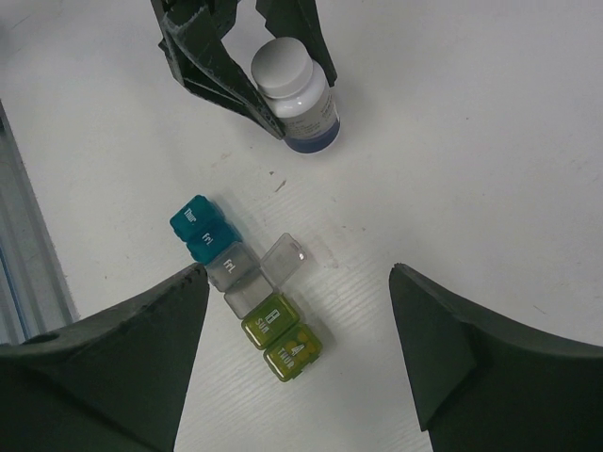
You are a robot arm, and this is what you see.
The white cap @ (281, 65), relative to the gripper: left side or right side?
=> left
Relative to the gripper, how far over to the left or right is the bottle @ (292, 82)?
=> left 0.6 centimeters
